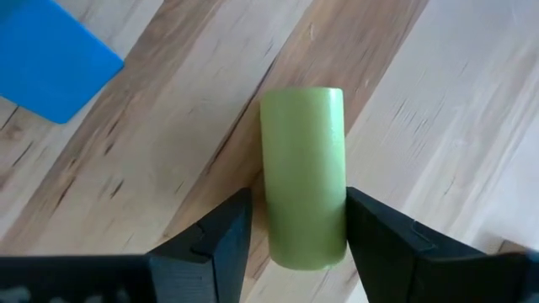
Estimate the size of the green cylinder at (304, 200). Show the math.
Actual size ≈ 6.1 cm
Edge pixels: (301, 89), (307, 269)
Size in the image = √((307 − 301)² + (269 − 89)²) = 180 px
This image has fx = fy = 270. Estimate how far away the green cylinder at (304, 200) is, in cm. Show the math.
Depth = focal length × actual size ÷ size in the image = 270 × 6.1 ÷ 180 = 9.2 cm
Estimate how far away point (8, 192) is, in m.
0.09
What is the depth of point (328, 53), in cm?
11.2
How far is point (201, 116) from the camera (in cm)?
10.3
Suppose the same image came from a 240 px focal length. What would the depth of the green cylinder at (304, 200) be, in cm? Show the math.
Depth = focal length × actual size ÷ size in the image = 240 × 6.1 ÷ 180 = 8.1 cm
